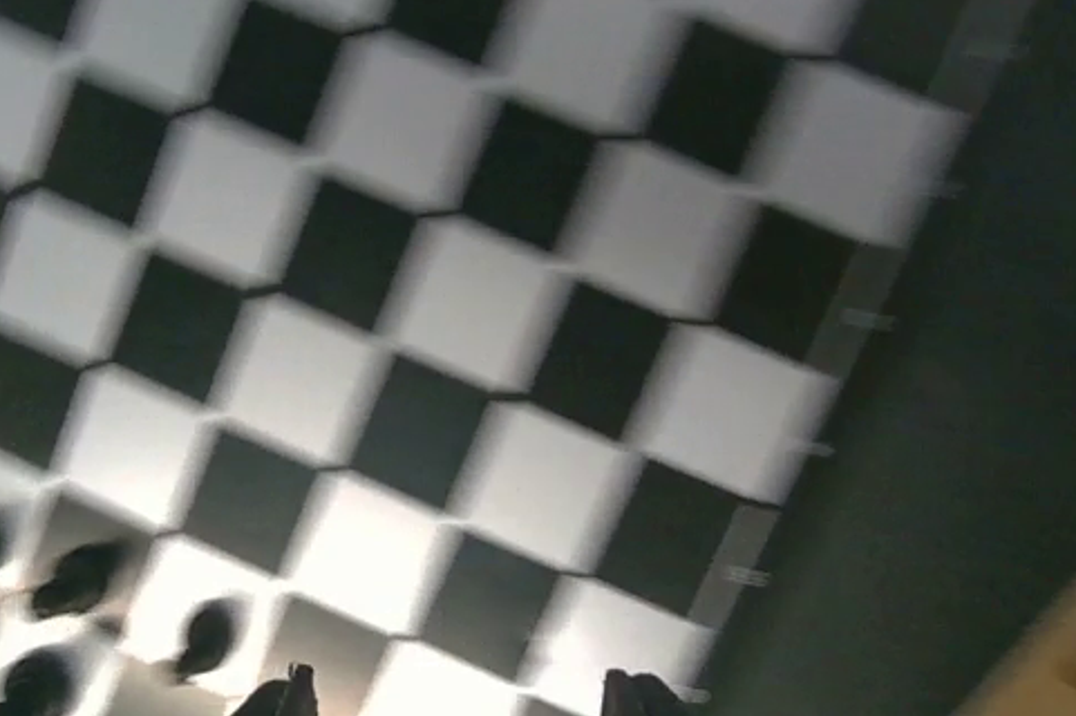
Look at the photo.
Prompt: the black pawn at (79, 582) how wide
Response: 1.4 cm

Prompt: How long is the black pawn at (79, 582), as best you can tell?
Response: 2.6 cm

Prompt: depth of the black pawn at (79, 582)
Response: 21.0 cm

